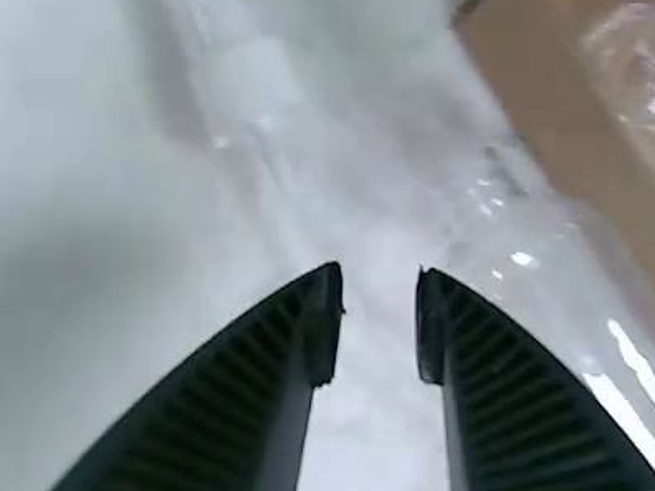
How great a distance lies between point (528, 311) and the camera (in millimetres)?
190

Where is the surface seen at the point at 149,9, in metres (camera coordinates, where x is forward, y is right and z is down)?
(0.190, -0.044, -0.059)

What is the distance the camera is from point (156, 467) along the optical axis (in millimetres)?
91

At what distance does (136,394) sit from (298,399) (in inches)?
3.22

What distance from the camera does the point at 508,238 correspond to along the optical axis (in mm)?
191

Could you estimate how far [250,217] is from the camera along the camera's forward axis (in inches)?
7.39

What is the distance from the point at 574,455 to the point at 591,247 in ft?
0.365

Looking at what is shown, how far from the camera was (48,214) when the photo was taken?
0.608ft

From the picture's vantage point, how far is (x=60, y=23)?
188mm

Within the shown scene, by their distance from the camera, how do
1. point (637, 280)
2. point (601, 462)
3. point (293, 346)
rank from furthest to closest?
point (637, 280) → point (293, 346) → point (601, 462)

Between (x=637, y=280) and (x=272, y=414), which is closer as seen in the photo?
(x=272, y=414)

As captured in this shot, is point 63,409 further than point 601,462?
Yes

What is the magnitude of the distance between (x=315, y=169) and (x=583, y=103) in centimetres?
7.1

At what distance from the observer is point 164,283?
0.609 feet

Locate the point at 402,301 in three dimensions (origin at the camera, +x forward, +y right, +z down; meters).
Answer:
(0.189, 0.019, 0.014)

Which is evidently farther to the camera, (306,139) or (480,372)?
(306,139)

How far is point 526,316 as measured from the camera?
190 millimetres

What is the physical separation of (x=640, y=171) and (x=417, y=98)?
68 millimetres

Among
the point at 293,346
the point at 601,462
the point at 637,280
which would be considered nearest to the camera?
the point at 601,462

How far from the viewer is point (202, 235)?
18.7 cm

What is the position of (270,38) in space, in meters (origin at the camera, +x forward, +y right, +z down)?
(0.191, -0.014, -0.053)

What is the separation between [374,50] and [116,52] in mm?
64

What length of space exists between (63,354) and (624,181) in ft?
0.436
